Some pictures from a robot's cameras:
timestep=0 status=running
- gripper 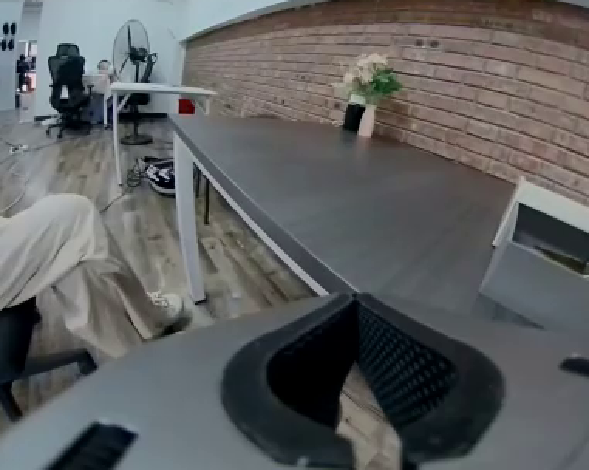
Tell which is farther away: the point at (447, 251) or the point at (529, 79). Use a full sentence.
Given the point at (447, 251) and the point at (529, 79), the farther one from the lens is the point at (529, 79).
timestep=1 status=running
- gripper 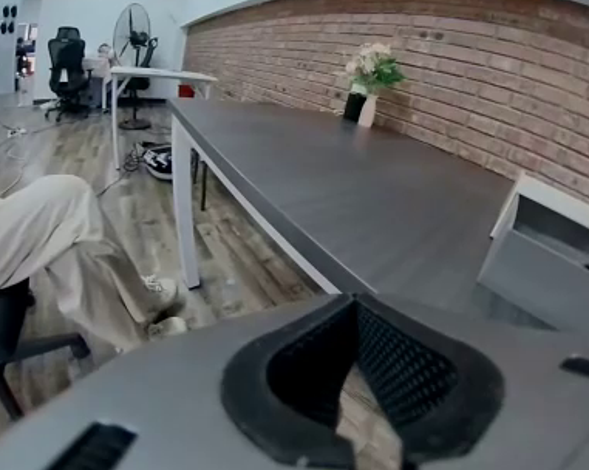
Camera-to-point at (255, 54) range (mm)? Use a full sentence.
In camera coordinates, the point at (255, 54) has a depth of 1556 mm.
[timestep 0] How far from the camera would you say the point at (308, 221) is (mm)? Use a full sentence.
The point at (308, 221) is at a depth of 246 mm.
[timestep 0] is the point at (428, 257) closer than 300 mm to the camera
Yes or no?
Yes.
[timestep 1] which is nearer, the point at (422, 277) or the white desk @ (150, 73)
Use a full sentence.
Between the point at (422, 277) and the white desk @ (150, 73), the one closer to the camera is the point at (422, 277).
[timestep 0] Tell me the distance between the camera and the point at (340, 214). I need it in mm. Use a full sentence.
Along the camera's viewing axis, the point at (340, 214) is 270 mm out.
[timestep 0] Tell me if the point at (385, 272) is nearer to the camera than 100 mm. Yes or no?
No.
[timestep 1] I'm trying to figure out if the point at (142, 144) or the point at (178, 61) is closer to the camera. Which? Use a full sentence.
Between the point at (142, 144) and the point at (178, 61), the one closer to the camera is the point at (142, 144).
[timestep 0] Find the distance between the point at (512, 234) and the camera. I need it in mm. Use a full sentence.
Relative to the camera, the point at (512, 234) sits at a depth of 145 mm.
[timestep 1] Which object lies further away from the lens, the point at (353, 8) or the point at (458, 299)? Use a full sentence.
Of the point at (353, 8) and the point at (458, 299), the one sitting further away is the point at (353, 8).
